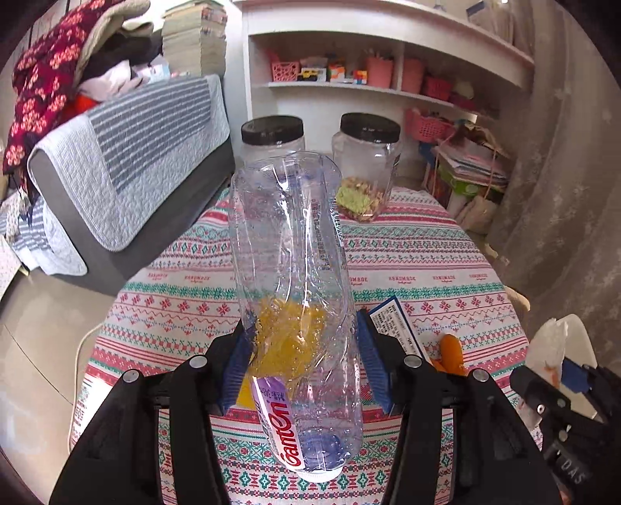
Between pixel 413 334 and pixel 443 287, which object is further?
pixel 443 287

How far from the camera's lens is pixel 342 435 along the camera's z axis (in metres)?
0.084

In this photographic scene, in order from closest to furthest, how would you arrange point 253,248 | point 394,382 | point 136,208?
point 394,382 < point 253,248 < point 136,208

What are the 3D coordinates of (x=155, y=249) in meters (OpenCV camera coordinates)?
(-0.407, -0.021, 0.553)

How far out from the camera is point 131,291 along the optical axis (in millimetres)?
291

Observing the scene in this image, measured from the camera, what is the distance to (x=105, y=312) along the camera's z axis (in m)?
0.529

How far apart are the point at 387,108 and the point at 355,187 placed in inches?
32.18

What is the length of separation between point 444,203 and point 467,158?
24.6 cm

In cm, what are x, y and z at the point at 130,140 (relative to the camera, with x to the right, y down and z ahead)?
(-40.3, -26.5, 38.8)

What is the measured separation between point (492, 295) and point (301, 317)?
34.9 cm

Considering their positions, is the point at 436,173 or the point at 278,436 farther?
the point at 436,173

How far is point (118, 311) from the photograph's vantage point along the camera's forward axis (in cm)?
26.3

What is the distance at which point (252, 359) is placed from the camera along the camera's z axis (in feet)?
0.296

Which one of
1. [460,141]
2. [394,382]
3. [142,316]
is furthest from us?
[460,141]

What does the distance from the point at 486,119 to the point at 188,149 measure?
1241 mm

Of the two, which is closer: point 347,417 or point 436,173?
point 347,417

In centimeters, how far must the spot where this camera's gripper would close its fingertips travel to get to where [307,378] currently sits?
4.7

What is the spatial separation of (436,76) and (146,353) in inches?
47.21

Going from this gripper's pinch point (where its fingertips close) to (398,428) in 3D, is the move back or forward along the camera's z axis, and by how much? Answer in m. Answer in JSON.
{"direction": "forward", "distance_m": 0.048}

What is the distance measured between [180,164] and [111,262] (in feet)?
1.193

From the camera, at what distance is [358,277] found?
0.317m

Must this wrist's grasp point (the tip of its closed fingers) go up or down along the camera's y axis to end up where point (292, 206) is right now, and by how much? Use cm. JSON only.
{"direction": "up", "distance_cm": 5.6}

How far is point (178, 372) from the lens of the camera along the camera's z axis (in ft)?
0.216

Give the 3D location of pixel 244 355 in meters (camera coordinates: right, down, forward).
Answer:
(-0.025, 0.040, 0.089)

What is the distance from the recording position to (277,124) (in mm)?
309

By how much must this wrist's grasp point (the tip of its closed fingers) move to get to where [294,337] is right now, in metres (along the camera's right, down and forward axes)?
(-0.004, -0.003, -0.041)

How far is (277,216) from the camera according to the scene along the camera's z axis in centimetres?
9.9
